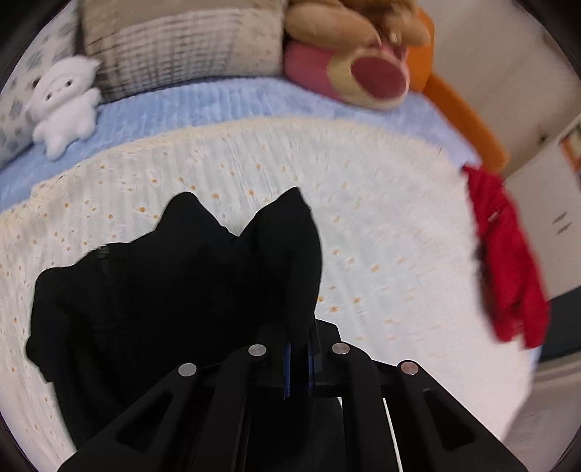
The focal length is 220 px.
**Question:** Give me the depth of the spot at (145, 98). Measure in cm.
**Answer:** ~24.3 cm.

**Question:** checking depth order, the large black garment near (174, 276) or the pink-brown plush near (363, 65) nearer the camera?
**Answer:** The large black garment.

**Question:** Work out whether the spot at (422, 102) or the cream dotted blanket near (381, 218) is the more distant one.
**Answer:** The spot at (422, 102).

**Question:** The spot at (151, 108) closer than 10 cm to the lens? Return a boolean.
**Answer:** False

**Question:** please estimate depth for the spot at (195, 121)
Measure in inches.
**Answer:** ~9.9 in.

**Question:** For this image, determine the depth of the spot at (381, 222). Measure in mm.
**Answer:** ~248 mm.

